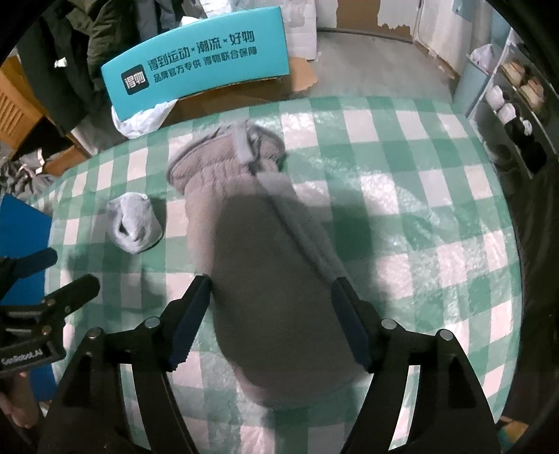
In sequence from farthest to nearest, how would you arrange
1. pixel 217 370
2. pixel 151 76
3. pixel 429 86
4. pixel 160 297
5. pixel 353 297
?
pixel 429 86 → pixel 151 76 → pixel 160 297 → pixel 217 370 → pixel 353 297

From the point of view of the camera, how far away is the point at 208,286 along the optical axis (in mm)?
117

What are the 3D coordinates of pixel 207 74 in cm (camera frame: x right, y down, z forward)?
(-10.9, -25.8, 29.2)

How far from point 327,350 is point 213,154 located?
0.147 m

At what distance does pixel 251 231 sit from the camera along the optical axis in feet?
0.422

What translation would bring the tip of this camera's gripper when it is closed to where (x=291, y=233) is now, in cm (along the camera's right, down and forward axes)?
(1.1, -3.2, 0.0)

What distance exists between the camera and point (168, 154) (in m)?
0.201

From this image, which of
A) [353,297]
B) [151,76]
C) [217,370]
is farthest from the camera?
[151,76]

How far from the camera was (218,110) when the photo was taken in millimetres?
381

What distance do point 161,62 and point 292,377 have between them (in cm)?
44.8

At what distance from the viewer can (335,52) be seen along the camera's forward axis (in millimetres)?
818

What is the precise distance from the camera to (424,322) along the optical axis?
5.09 inches

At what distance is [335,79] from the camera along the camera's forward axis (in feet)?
2.416

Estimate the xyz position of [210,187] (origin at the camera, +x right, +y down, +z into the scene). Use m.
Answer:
(-0.039, -0.025, 0.137)

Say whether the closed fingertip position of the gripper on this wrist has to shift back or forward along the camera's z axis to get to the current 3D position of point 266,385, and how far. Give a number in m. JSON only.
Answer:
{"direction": "back", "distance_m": 0.020}

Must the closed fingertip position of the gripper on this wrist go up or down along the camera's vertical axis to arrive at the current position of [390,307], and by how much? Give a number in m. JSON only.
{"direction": "down", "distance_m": 0.028}

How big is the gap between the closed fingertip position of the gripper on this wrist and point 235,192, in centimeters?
6.2

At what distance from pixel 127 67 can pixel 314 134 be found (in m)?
0.364

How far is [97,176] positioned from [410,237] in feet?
1.174

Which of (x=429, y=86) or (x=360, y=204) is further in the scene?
(x=429, y=86)

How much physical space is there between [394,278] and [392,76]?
106.3cm

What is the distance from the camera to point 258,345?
4.44 inches

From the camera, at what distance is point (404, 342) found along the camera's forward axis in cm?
6.0

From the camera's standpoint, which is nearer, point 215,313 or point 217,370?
point 215,313

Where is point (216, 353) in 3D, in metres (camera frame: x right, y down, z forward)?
(-0.044, 0.105, 0.151)

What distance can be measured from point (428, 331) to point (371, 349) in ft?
0.394
